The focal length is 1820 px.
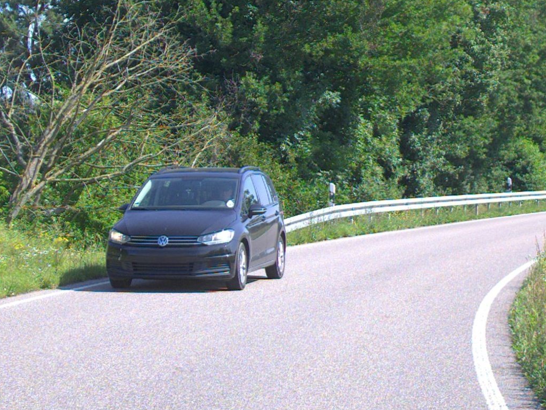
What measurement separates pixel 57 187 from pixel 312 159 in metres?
11.5

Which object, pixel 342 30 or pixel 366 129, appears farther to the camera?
pixel 366 129

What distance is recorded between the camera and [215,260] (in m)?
24.2

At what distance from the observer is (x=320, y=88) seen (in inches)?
1923

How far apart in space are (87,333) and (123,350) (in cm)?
173

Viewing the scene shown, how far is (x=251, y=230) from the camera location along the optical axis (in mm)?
24389

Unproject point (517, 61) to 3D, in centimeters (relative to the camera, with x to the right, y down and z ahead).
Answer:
(849, -492, 6307)

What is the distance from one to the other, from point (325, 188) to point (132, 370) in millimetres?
33601

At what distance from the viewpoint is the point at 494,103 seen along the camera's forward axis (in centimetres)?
6959

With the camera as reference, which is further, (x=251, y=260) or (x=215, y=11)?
(x=215, y=11)

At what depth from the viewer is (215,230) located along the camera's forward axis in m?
24.2

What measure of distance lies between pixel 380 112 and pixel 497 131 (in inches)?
591

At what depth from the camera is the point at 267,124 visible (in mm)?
47082

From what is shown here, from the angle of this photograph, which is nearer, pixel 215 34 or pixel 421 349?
pixel 421 349

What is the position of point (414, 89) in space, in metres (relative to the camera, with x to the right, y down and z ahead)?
(3.97, -3.24, 51.25)

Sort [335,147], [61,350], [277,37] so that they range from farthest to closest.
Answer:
[335,147], [277,37], [61,350]

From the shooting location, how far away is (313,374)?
13755 mm

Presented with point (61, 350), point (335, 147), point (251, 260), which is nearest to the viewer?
point (61, 350)

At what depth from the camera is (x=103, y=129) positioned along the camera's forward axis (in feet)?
144

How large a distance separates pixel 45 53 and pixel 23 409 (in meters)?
32.1

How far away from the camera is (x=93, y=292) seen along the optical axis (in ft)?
75.5

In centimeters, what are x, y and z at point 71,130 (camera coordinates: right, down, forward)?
(-454, -166, 4099)

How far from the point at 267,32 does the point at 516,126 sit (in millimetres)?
28771
